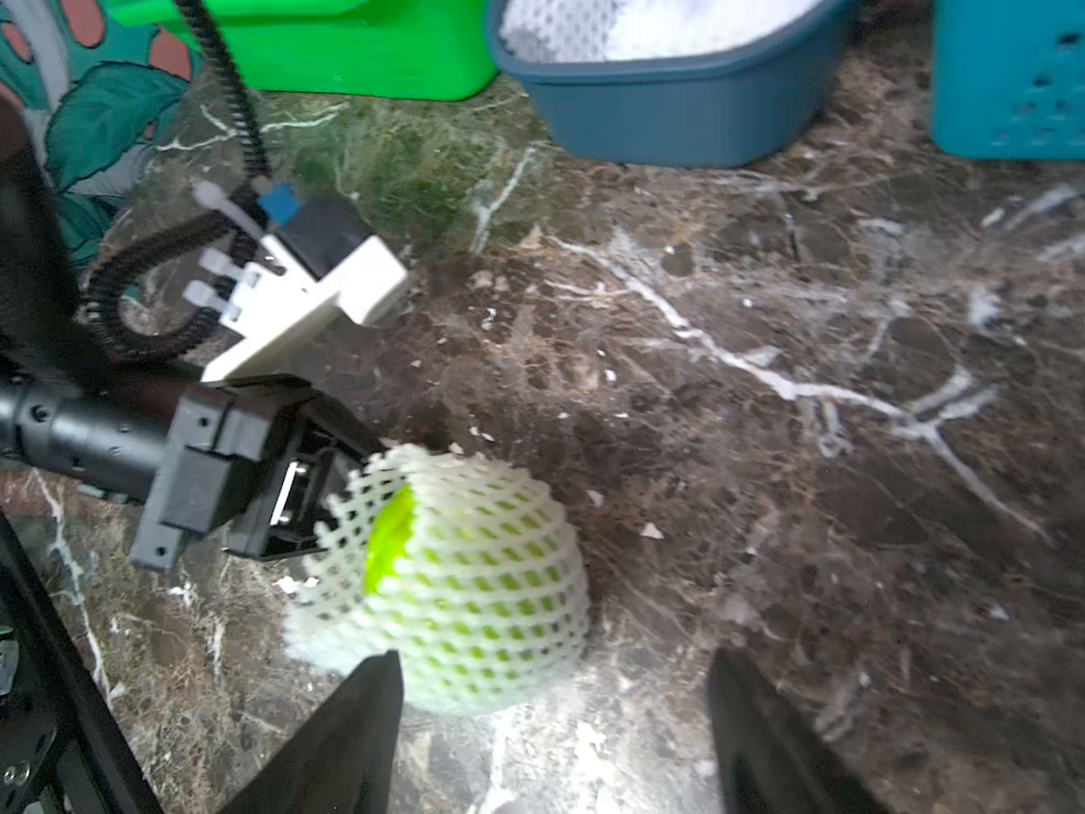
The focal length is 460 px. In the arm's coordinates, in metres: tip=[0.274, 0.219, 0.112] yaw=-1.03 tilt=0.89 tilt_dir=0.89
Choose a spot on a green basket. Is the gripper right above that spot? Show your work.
Green basket: pixel (399, 49)
Spot straight below the gripper: (648, 642)
Offset right in the picture ≈ -0.111 m
Offset up in the picture ≈ 0.293 m
Picture right, in the arm's axes = (cos(yaw), sin(yaw)) = (cos(-1.03), sin(-1.03)) = (0.515, -0.857)
Picture up, in the arm's axes = (-sin(yaw), cos(yaw)) = (0.857, 0.515)
Move = offset right × picture right + offset up × picture up = -0.111 × (0.515, -0.857) + 0.293 × (0.857, 0.515) = (0.194, 0.246) m
Goal = tip + move = (0.274, 0.219) + (0.194, 0.246) = (0.468, 0.465) m
Distance to move = √(0.194² + 0.246²) = 0.313 m
Lined up (within 0.02 m)? 0.313 ≥ 0.02, so no
